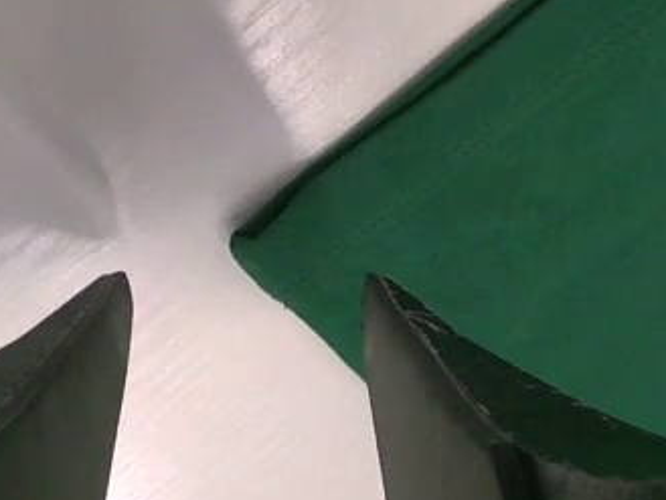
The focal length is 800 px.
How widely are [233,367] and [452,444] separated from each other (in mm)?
106

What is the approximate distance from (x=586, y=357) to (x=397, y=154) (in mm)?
100

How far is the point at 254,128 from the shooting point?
0.150 meters

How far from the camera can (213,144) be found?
149 mm

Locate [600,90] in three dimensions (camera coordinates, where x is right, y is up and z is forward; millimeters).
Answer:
(57, 35, 177)

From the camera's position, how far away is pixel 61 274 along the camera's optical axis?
15.3 cm

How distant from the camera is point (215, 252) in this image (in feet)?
0.536

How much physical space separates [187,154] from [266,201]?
0.069ft

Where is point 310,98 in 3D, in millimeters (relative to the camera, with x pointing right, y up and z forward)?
(-5, 29, 151)

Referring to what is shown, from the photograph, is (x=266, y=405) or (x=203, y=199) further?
(x=266, y=405)

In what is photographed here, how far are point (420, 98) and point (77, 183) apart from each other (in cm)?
6.9

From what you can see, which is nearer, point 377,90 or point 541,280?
point 377,90

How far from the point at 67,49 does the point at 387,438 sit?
0.082 metres

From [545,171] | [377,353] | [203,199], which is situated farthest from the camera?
[545,171]

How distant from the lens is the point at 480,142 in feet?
0.566

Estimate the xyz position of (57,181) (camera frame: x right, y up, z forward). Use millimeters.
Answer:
(-51, 13, 140)

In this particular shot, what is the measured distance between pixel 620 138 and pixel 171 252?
106mm

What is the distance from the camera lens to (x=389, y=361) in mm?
122

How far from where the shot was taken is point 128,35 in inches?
5.11

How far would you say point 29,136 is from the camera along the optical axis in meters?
0.133

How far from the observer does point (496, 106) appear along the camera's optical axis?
0.552 ft

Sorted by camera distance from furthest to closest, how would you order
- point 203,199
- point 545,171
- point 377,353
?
point 545,171
point 203,199
point 377,353

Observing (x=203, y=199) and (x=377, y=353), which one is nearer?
(x=377, y=353)
